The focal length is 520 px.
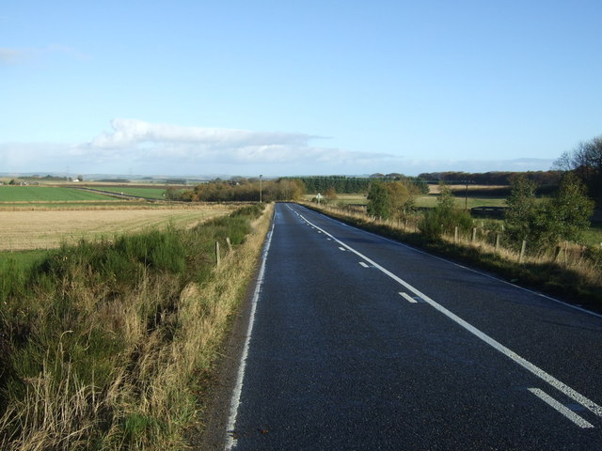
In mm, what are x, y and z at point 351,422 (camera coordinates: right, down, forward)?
(441, 1726, 4586)

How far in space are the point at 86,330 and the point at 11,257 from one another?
4.90 meters

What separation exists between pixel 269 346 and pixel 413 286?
20.0 feet

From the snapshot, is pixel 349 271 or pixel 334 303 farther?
pixel 349 271

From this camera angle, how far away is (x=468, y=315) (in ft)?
30.1

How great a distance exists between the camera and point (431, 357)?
6.55 metres

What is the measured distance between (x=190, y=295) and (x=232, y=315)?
830mm

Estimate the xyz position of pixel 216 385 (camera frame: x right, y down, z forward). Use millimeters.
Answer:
(-911, 1736, 5668)

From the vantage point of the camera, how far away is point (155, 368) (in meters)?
5.59

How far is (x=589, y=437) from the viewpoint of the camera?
4238 millimetres

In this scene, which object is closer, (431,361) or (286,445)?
(286,445)

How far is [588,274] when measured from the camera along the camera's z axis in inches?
495

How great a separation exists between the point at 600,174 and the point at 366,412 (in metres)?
70.9

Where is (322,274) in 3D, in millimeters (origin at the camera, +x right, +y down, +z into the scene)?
(597, 1393, 14773)

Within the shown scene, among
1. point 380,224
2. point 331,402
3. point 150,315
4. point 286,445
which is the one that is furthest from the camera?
point 380,224

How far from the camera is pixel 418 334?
777 centimetres

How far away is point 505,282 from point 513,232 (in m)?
12.9

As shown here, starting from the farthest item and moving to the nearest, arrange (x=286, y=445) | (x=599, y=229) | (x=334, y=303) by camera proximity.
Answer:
(x=599, y=229) > (x=334, y=303) > (x=286, y=445)

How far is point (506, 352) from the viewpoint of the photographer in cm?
675

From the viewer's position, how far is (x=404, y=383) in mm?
5582

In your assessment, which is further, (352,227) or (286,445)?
(352,227)

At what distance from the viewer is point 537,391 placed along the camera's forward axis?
17.4 feet

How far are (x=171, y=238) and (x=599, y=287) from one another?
377 inches
